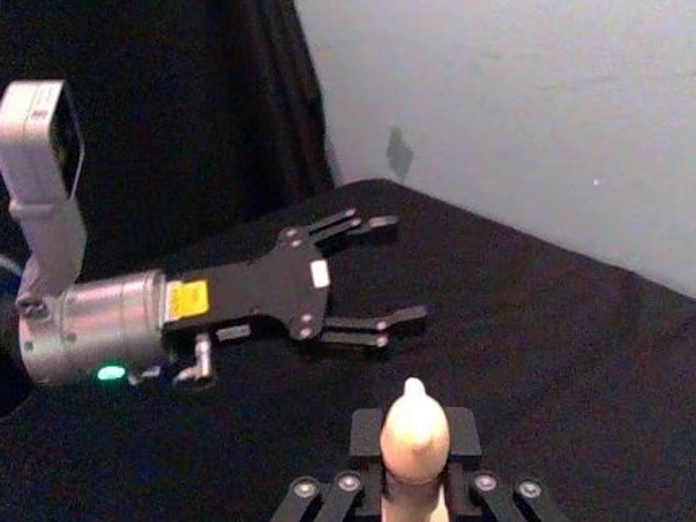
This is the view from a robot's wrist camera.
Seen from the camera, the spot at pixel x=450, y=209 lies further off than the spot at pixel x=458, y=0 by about 0.146m.
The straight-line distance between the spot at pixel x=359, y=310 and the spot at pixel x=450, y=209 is 0.210m.
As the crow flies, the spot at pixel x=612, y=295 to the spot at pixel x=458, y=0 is 0.311m.
